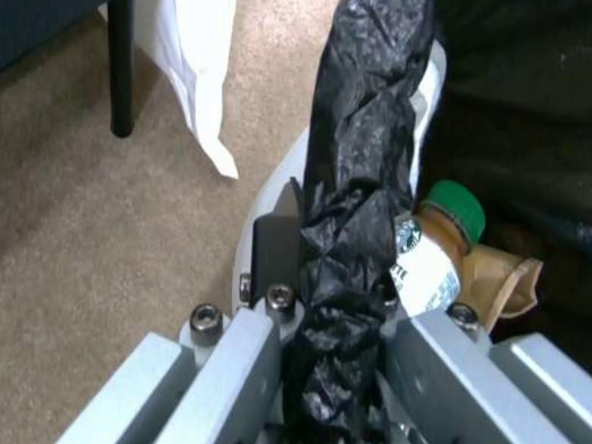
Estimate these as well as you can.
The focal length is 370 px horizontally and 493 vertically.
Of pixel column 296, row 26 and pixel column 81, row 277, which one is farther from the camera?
pixel column 296, row 26
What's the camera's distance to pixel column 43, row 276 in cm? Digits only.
37.3
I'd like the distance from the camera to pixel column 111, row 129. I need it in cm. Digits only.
45.4
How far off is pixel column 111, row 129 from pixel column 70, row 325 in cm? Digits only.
18.9
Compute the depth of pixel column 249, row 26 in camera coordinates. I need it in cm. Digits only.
60.8
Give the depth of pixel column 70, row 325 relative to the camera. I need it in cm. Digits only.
37.0
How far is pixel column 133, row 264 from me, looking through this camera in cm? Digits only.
41.5
